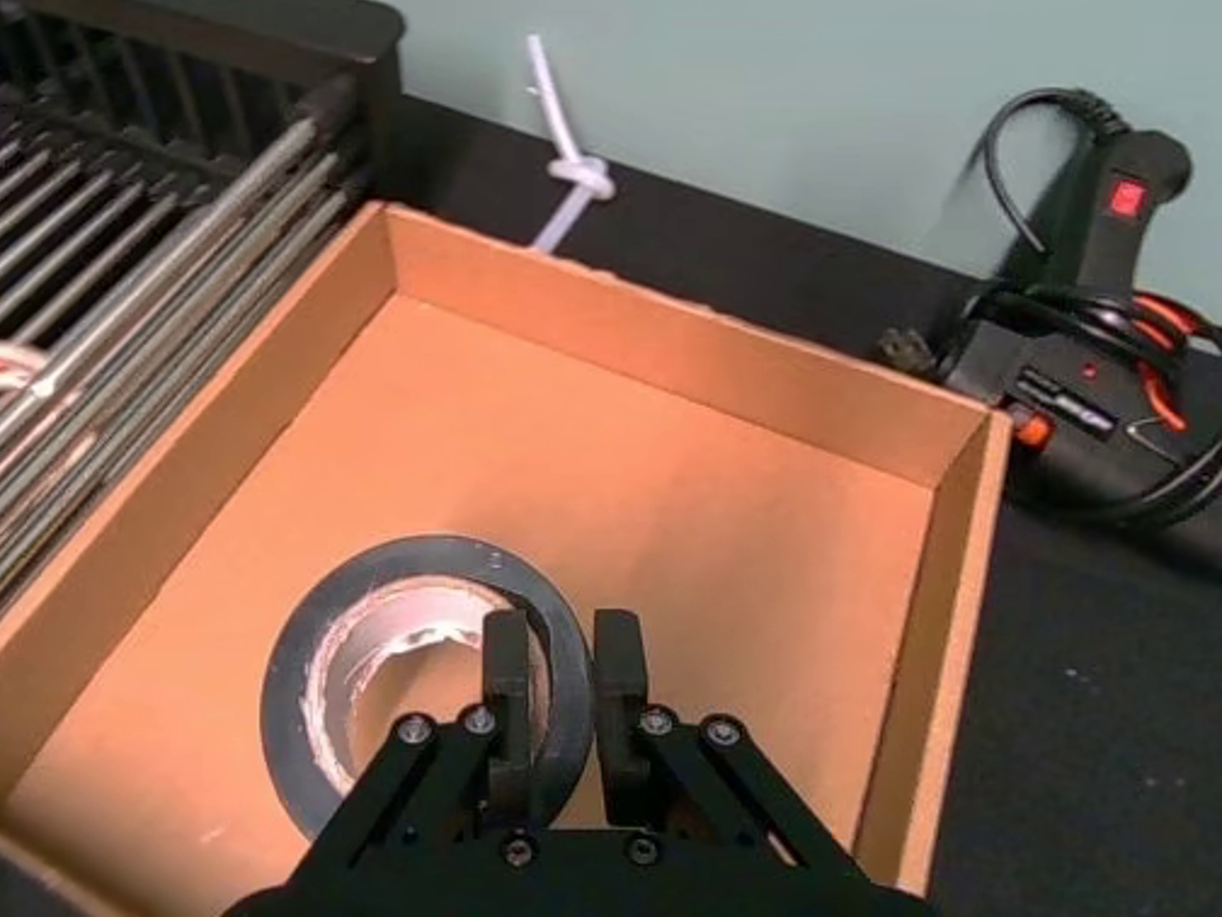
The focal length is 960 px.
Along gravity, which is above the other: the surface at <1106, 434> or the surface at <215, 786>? The surface at <1106, 434>.
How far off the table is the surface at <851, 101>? ~2.0 inches.
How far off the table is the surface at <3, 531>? ~2.2 inches.
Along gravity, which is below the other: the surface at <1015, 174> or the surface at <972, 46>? The surface at <1015, 174>.
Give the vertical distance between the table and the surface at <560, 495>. ~0.0 inches.
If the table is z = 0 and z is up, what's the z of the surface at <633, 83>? ~1.3 inches.
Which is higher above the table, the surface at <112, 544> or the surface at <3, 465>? The surface at <3, 465>.
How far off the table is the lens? ~9.6 inches.
